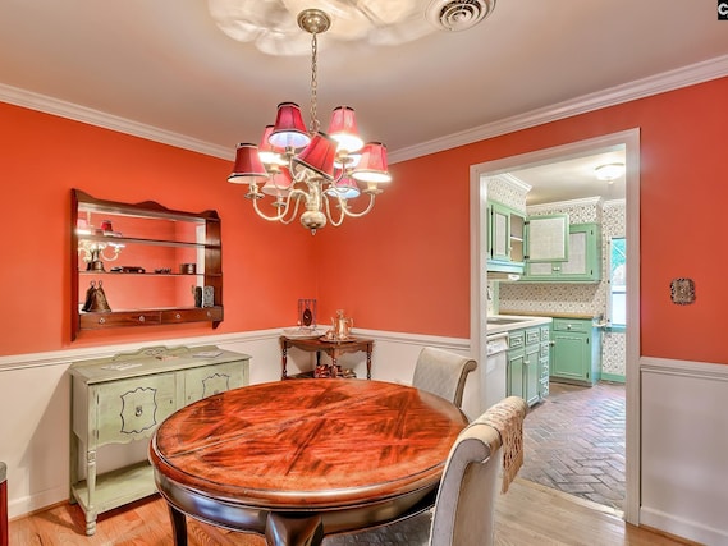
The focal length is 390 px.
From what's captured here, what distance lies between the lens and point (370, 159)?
171 cm

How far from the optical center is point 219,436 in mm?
1410

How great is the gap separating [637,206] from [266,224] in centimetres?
272

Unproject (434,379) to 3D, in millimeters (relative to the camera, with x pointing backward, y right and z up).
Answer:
(-2284, 399, -610)

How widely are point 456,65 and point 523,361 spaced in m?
3.00

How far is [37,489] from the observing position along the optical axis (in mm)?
2261

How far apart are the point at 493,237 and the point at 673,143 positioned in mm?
1709

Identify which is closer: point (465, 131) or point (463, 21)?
point (463, 21)

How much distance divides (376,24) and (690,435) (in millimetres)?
2578

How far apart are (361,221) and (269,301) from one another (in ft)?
3.64

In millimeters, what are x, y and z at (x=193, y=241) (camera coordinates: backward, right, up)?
(-3107, -1369, 256)

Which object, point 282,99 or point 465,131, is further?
point 465,131

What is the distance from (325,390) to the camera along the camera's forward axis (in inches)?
79.5

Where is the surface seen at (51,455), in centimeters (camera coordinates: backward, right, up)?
(-232, -191, -112)

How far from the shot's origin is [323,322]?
393cm

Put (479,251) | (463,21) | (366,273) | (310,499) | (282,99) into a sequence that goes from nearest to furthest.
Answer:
(310,499)
(463,21)
(282,99)
(479,251)
(366,273)

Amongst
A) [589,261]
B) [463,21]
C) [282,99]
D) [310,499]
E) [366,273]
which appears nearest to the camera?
[310,499]

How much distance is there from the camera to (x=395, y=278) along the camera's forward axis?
3393mm

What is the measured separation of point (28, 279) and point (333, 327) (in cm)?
218

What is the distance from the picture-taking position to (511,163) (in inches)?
109

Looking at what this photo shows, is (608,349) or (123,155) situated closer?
(123,155)

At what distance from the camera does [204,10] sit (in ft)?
5.18

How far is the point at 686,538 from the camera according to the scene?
214 centimetres
